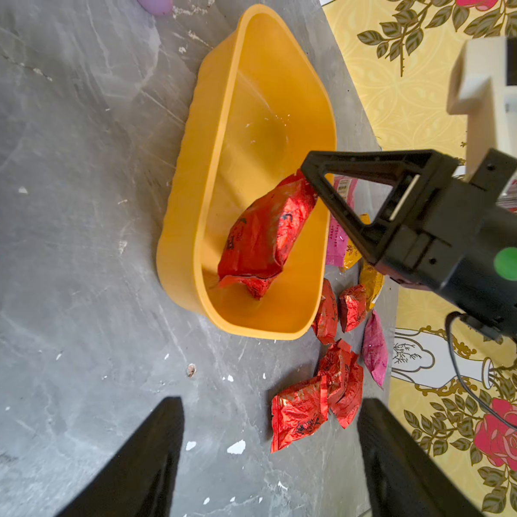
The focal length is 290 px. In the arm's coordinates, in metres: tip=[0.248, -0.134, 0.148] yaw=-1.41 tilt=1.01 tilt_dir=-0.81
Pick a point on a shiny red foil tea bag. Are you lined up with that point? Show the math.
Shiny red foil tea bag: pixel (267, 233)
Where the gripper would land if lowered vertically: (84, 342)
Gap right in the picture: about 0.085 m
Gap up in the picture: about 0.065 m
Picture right, in the arm's axes = (cos(yaw), sin(yaw)) = (cos(-1.41), sin(-1.41)) = (0.160, -0.987)
Picture up, in the arm's axes = (-sin(yaw), cos(yaw)) = (0.987, 0.160)
Move = gap right * picture right + gap up * picture up = 0.085 * (0.160, -0.987) + 0.065 * (0.987, 0.160) = (0.078, -0.073) m
New position = tip + move = (0.248, -0.134) + (0.078, -0.073) = (0.326, -0.207) m
Distance to move = sqrt(0.078^2 + (-0.073)^2) = 0.107 m
Lined up (within 0.02 m)? 0.107 >= 0.02, so no
